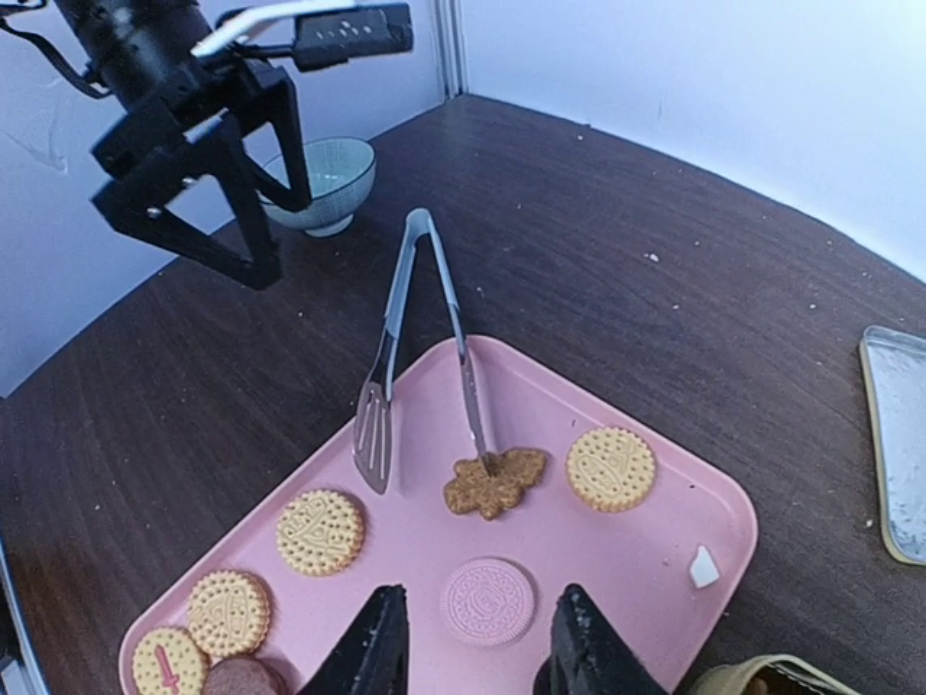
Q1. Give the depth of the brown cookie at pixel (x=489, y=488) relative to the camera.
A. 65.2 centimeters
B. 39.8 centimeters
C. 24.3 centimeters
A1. C.

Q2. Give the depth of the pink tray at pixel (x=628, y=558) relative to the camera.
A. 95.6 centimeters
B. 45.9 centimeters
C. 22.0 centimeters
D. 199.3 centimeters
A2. C.

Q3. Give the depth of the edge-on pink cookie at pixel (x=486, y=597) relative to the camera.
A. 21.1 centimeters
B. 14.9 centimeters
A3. A.

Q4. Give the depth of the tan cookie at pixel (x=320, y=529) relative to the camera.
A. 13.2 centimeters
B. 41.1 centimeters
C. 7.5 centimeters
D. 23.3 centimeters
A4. D.

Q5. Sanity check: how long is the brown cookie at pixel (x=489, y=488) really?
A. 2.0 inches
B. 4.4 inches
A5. A.

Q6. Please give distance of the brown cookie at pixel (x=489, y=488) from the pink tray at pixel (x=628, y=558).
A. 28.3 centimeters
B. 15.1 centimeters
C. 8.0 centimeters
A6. C.

